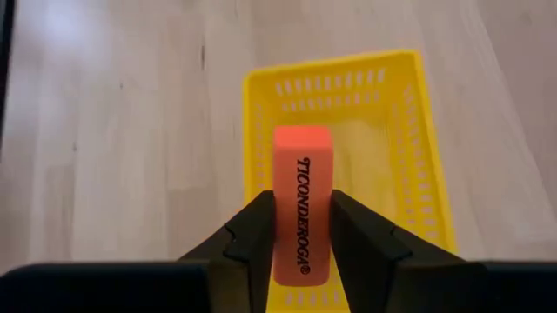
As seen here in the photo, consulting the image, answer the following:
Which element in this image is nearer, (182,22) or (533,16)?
(533,16)

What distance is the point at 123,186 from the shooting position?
25.4cm

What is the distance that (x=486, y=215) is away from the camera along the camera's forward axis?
0.196 metres

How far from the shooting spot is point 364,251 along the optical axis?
0.073m

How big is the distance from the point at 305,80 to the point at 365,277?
147mm

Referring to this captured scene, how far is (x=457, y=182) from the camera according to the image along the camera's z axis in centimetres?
20.4

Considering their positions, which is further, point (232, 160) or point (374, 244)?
point (232, 160)

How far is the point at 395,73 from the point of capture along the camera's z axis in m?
0.184

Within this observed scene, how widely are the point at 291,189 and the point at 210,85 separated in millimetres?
194

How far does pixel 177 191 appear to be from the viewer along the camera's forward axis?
24.3 centimetres

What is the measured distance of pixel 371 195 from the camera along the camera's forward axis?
0.211m

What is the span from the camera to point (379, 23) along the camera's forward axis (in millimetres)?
242

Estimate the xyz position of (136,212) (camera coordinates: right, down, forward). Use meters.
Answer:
(-0.123, 0.051, 0.246)

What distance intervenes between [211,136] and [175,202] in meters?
0.064

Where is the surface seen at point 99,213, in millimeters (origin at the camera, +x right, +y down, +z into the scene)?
(-160, 53, 252)

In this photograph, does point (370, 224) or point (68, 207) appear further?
point (68, 207)

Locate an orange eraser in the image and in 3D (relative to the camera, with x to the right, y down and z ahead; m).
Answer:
[302,200], at (0.008, 0.015, 0.095)

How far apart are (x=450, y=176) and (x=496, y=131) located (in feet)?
0.157
